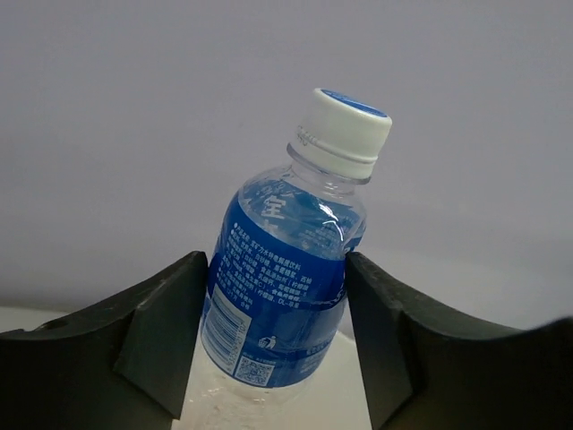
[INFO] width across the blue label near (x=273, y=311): 5.7 centimeters
